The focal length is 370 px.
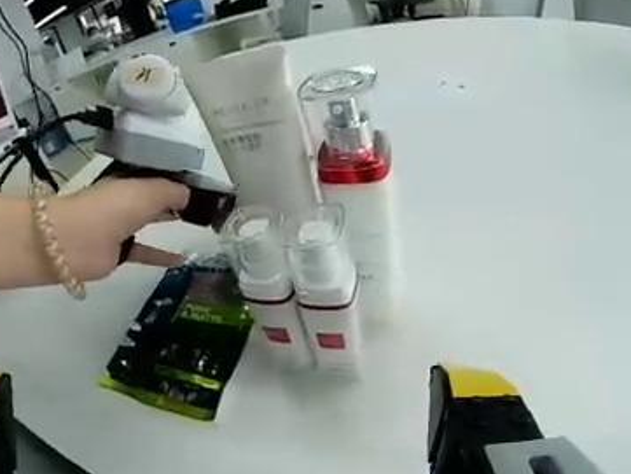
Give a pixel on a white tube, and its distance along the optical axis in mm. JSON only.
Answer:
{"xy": [252, 133], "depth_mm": 191}

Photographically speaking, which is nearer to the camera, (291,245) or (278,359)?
(291,245)

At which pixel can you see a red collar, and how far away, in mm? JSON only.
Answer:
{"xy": [355, 165], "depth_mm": 180}

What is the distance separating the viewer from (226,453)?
20.1 cm

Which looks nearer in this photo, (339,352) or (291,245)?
(291,245)

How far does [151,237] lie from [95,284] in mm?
87

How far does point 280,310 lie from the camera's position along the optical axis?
189mm

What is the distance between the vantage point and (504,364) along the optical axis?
0.212 meters

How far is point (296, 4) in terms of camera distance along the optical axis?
1891 millimetres

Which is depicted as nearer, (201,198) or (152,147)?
(152,147)

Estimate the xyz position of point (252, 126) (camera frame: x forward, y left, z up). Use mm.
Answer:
(189, 32, 59)

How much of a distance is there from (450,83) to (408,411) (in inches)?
20.53

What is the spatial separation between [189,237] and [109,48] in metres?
4.482

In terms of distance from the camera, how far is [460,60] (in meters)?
0.623

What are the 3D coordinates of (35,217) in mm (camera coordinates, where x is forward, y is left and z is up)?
(161, 152, 9)

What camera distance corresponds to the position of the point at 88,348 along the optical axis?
28.2 cm

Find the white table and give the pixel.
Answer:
(575,247)

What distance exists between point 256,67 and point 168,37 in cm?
298.4

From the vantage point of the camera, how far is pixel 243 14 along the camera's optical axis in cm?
224.8

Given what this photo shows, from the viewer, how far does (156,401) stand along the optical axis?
0.234 metres
